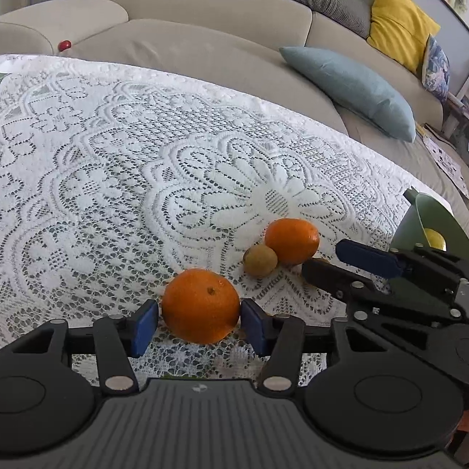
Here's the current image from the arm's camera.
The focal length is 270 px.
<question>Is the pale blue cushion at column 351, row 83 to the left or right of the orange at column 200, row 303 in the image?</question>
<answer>right</answer>
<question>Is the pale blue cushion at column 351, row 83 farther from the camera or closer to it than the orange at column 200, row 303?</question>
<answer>farther</answer>
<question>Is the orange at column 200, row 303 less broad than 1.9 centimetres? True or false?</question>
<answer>False.</answer>
